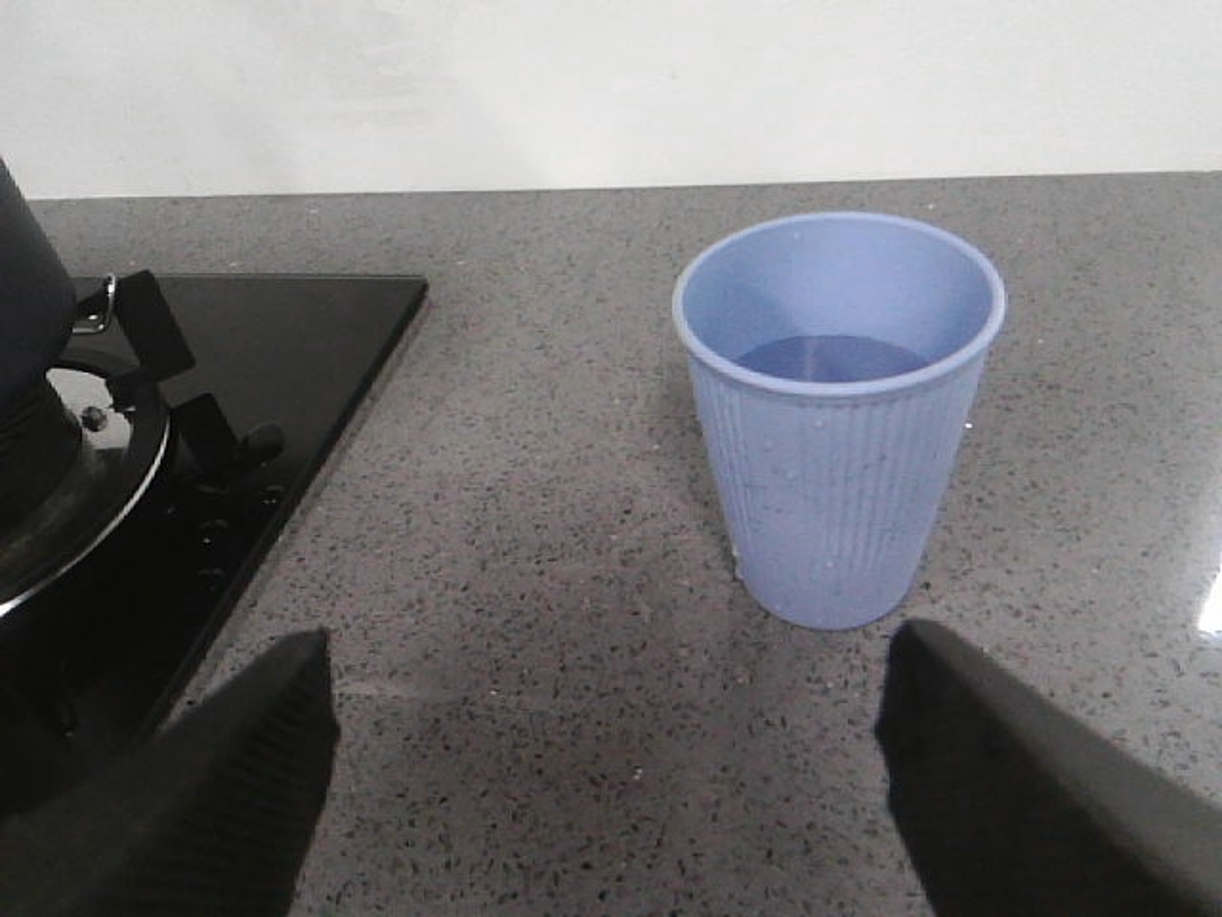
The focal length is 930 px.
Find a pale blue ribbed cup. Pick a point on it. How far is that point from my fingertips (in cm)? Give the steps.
Where the fingertips would meet: pixel (623, 692), depth ≈ 11.7 cm
Pale blue ribbed cup: pixel (829, 469), depth ≈ 22.9 cm
Ahead = object depth − fingertip depth = 22.9 − 11.7 = 11.2 cm
Right of the fingertips ≈ 5.1 cm
Down from the fingertips ≈ -2.4 cm
Straight-line distance = √(ahead² + right² + down²) = √(11.2² + 5.1² + (-2.4)²) = 12.5 cm
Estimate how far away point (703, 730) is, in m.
0.271
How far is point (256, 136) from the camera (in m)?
0.550
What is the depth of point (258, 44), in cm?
51.2
